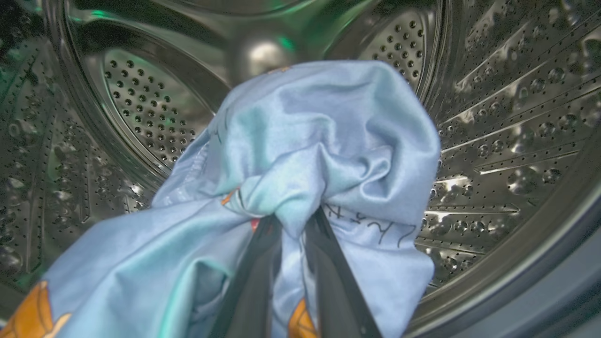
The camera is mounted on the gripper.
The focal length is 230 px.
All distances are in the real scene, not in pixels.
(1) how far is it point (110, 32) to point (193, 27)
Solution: 8.4 centimeters
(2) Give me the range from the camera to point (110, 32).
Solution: 22.7 centimeters
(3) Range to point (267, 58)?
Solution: 27.7 centimeters
